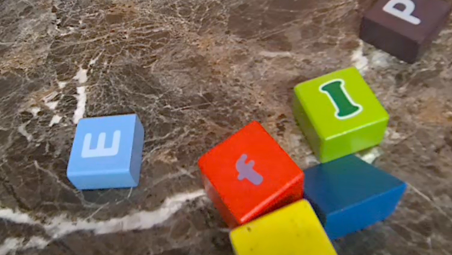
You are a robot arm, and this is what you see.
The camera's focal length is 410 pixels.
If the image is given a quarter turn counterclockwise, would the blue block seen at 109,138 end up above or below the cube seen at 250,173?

Below

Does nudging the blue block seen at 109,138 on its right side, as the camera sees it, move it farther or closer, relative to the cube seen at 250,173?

Farther

